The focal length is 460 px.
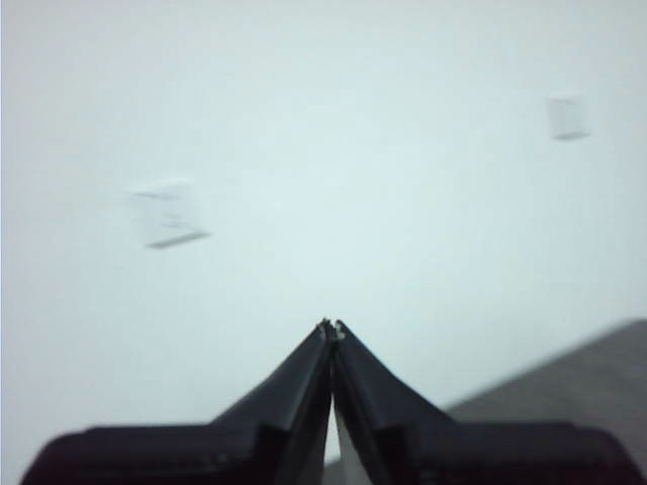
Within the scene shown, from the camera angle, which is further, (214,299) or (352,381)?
(214,299)

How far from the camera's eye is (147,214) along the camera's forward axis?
70.7 centimetres

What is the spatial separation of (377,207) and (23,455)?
68.6cm

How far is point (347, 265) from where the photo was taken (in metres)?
0.85

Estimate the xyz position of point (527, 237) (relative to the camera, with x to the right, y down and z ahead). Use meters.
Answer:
(0.423, -0.011, 0.995)

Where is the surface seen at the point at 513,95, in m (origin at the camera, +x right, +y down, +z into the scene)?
(0.364, -0.296, 0.922)

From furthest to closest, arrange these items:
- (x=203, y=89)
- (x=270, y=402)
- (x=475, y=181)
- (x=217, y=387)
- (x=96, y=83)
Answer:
(x=475, y=181) → (x=217, y=387) → (x=203, y=89) → (x=96, y=83) → (x=270, y=402)

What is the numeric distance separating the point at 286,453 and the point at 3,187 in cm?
73.1

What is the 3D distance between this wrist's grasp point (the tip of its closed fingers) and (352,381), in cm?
3.9

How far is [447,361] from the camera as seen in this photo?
38.32 inches

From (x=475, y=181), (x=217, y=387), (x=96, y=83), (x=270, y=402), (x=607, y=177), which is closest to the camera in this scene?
(x=270, y=402)

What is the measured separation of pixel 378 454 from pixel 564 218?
1083mm

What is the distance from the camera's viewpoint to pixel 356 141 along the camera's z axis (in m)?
0.82

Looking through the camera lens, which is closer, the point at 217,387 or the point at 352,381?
the point at 352,381

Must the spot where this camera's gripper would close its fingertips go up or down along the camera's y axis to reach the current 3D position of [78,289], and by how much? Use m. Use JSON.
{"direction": "down", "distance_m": 0.042}

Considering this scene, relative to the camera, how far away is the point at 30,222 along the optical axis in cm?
65.6

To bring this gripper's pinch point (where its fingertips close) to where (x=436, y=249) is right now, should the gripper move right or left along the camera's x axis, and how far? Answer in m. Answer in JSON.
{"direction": "right", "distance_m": 0.210}

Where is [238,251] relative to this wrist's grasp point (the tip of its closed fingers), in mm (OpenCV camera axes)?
(-155, -14, 632)

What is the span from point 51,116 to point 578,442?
75.8cm

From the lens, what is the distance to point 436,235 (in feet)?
2.98

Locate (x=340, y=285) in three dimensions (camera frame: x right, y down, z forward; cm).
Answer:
(1.7, 7.8, 84.7)

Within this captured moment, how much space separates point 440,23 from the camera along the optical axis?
0.85 metres

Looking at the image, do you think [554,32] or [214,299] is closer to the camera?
[214,299]

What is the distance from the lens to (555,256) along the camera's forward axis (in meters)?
1.03

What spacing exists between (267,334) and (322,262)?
6.35 inches

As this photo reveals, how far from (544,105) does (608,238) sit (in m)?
0.36

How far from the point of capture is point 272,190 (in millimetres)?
775
